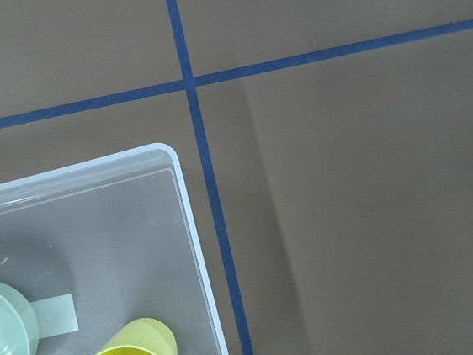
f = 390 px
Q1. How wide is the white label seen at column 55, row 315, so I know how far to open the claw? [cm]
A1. 3.5 centimeters

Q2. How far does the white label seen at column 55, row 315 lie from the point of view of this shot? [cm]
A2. 36.5 centimeters

